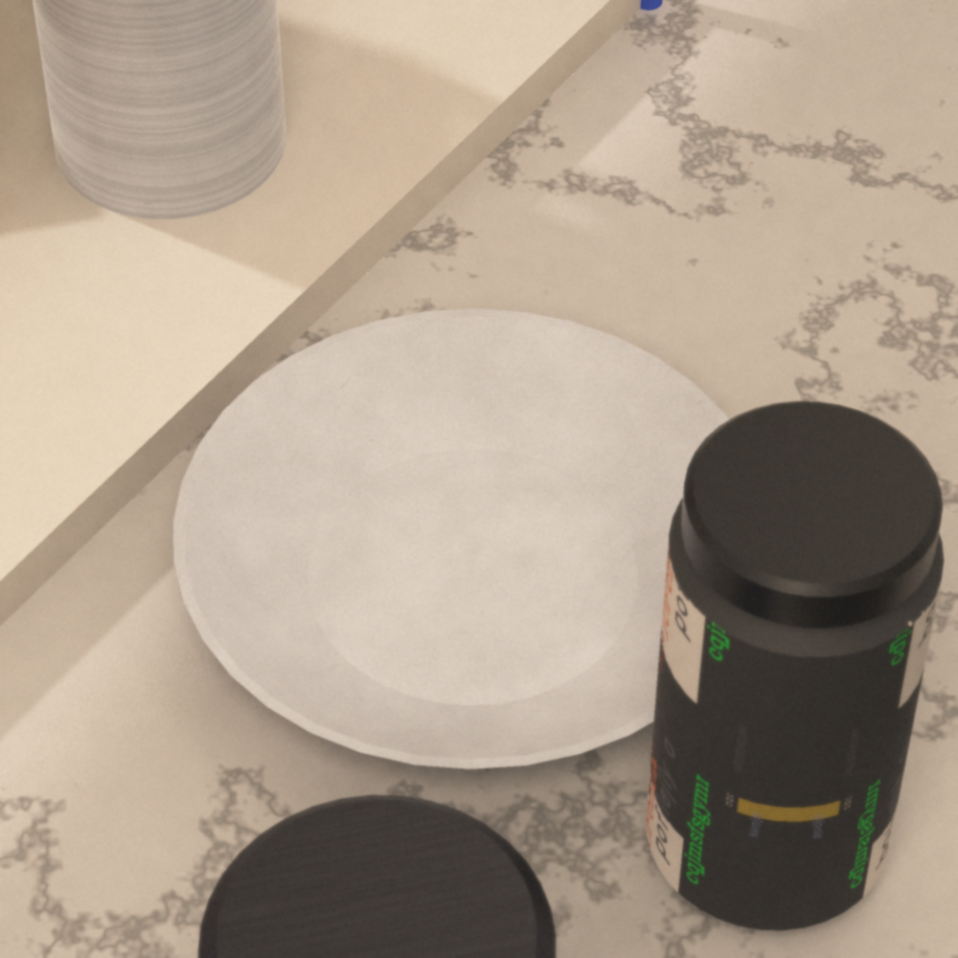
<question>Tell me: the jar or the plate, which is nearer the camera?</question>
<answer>The jar, I think.</answer>
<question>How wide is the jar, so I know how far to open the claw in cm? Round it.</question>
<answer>Somewhere near 6cm.</answer>
